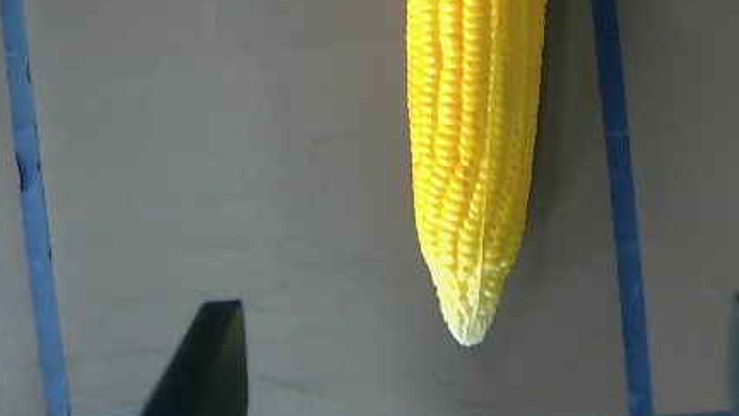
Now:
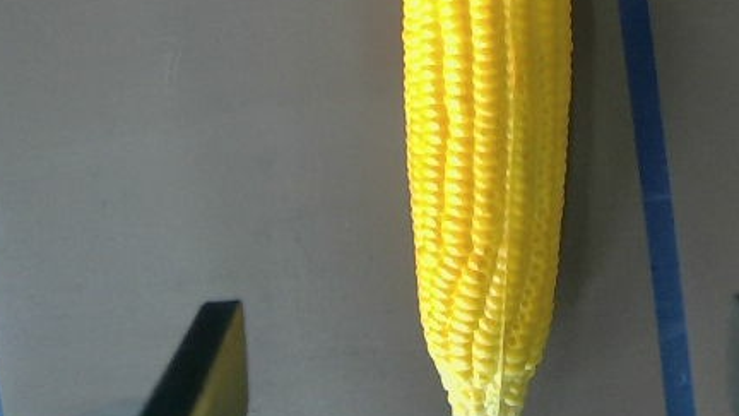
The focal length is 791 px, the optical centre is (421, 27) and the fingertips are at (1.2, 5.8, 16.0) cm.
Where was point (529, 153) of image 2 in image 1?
[507, 83]
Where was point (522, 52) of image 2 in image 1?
out of view
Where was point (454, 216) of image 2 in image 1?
[445, 134]
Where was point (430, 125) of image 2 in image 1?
[427, 59]
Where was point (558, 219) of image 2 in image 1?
[531, 142]
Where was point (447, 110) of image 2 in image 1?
[441, 46]
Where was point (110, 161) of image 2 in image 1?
[156, 93]
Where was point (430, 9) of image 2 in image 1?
out of view
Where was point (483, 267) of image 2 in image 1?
[467, 176]
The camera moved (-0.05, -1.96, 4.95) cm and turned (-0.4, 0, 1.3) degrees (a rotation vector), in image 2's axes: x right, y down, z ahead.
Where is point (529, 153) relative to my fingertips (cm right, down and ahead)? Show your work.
Match in image 1: (507, 83)
Lens distortion: small
Corrected for the turn = (507, 83) rotated by (0.4, 0, -1.3) degrees = (508, 75)
Parallax in y = 75 - 153 = -78 px
Pixels from centre = 75 - 27 = 48 px
Depth = (focal length * move down - pixels from centre * move ahead) / parallax = (791 * (-1.96) - 48 * 4.95) / (-78) = (-1550.36 - 237.6) / (-78) = -1787.96 / (-78) = 22.9 cm
Right of the camera = (x - centre x) * depth / focal length = (529 - 421) * 22.9 / 791 = 3.1 cm
Down from the camera = (y - centre y) * depth / focal length = (153 - 27) * 22.9 / 791 = 3.6 cm
Offset = (right, down, depth) - fingertips = (3.1, 3.6, 22.9) - (1.2, 5.8, 16.0) = (1.9, -2.2, 6.9) cm
Between the fingers? no
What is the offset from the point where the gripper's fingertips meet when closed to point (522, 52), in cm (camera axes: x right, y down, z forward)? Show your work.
Match in image 1: out of view, so can't triangulate
Estimated depth ~ 22.7 cm
Right of the camera = (x - centre x) * depth / focal length = (522 - 421) * 22.7 / 791 = 2.9 cm
Down from the camera = (y - centre y) * depth / focal length = (52 - 27) * 22.7 / 791 = 0.7 cm
Offset = (right, down, depth) - fingertips = (2.9, 0.7, 22.7) - (1.2, 5.8, 16.0) = (1.7, -5.1, 6.7) cm
Between the fingers? no
